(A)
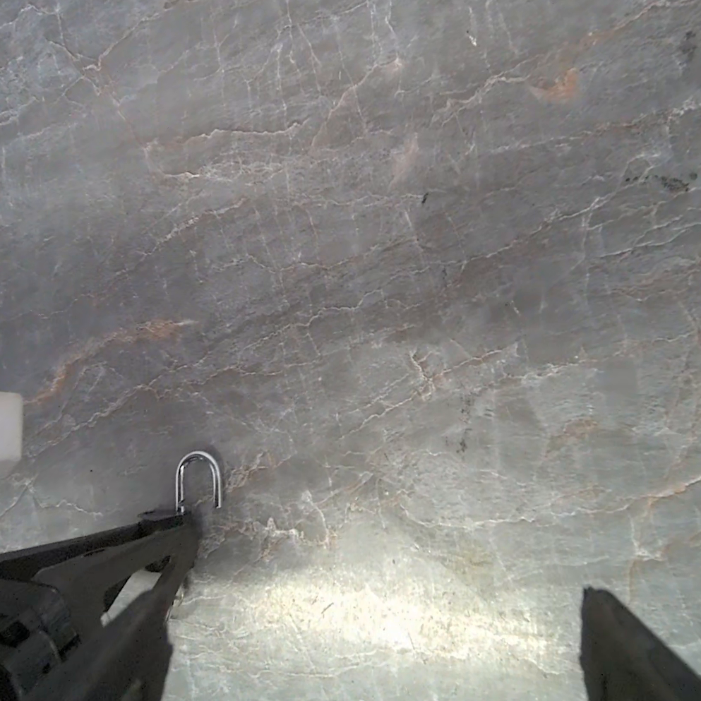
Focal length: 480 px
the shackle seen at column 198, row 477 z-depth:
26 cm
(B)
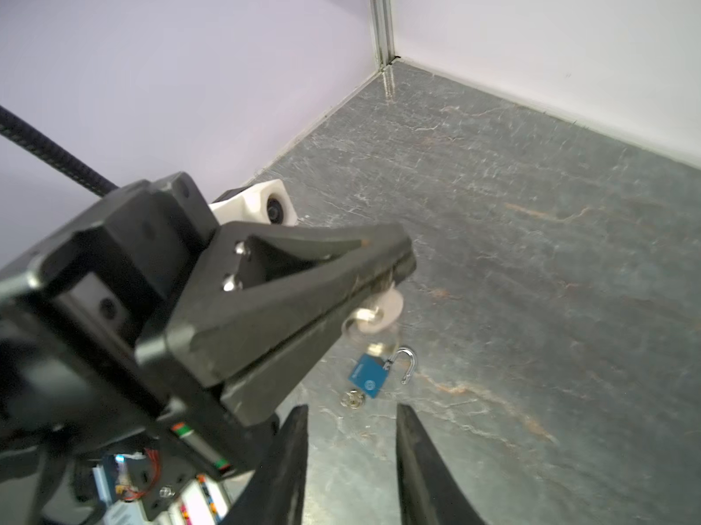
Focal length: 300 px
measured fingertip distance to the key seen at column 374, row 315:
3 cm
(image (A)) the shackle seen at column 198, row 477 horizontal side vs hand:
Left
